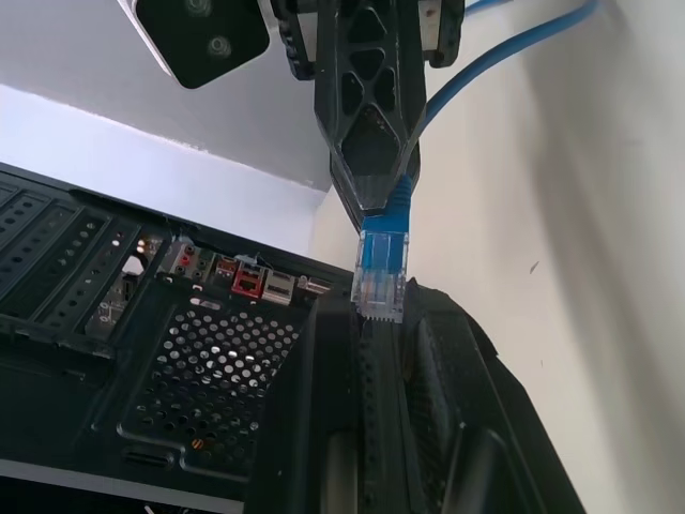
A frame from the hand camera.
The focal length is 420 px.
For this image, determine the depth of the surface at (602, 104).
The depth is 7.2 in.

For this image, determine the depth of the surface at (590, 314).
The depth is 6.2 in.

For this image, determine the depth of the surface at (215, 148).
The depth is 38.1 in.

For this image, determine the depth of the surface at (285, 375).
The depth is 2.7 in.

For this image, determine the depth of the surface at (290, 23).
The depth is 5.1 in.

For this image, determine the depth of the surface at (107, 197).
The depth is 12.0 in.

